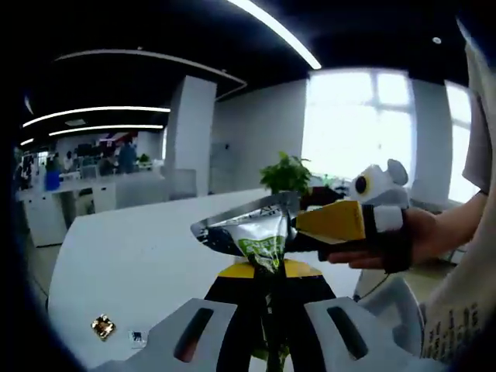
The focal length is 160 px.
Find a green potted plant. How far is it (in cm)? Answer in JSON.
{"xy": [288, 174], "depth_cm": 101.7}
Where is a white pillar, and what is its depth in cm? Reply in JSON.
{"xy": [194, 98], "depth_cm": 227.5}
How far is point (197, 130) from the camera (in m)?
2.510
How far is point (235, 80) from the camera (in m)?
2.523
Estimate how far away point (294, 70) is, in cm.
222.9
